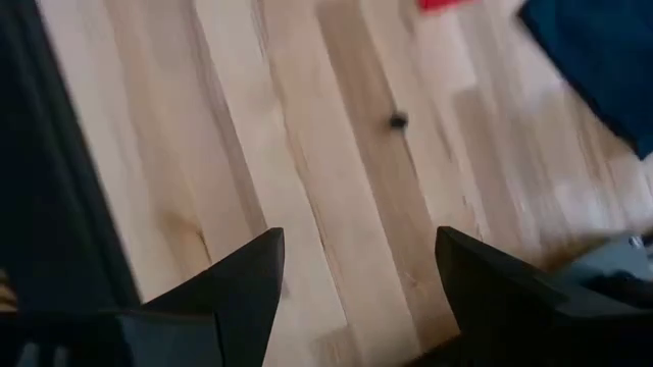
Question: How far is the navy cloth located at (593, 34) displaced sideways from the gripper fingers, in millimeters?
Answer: right by 262 mm

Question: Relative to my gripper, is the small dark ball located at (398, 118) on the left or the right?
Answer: right

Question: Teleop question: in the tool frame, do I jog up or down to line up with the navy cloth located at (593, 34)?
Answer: up

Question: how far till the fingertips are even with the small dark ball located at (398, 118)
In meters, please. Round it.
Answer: ~0.19 m

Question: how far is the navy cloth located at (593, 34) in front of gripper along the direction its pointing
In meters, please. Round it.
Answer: ~0.28 m

